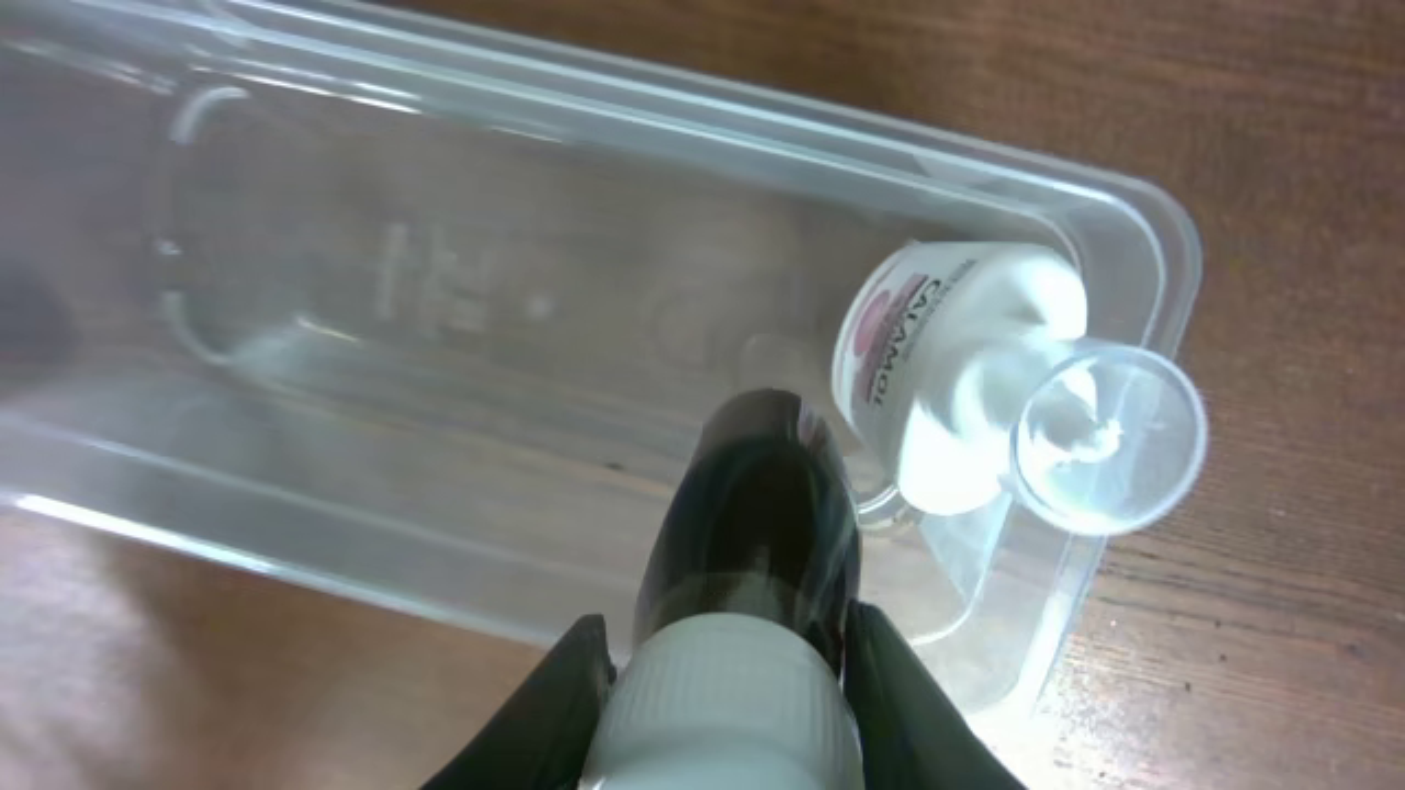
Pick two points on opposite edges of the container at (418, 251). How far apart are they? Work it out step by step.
True size ~ 22.1 cm
Edge pixels: (494, 631), (618, 60)
Size in the image = sqrt((618 - 494)**2 + (631 - 60)**2) = 584 px
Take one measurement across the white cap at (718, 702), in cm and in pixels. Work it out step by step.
True size ~ 2.6 cm
Edge pixels: (611, 702), (844, 702)
Size in the image = 844 - 611 = 233 px
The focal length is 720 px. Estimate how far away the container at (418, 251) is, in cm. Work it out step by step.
Distance from the camera = focal length * true size / size in the image = 720 * 22.1 / 584 = 27.2 cm
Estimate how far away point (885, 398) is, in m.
0.167
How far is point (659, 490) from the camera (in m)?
0.269
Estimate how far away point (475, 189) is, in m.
0.254
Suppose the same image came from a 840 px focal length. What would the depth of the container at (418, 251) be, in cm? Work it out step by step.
Distance from the camera = focal length * true size / size in the image = 840 * 22.1 / 584 = 31.8 cm
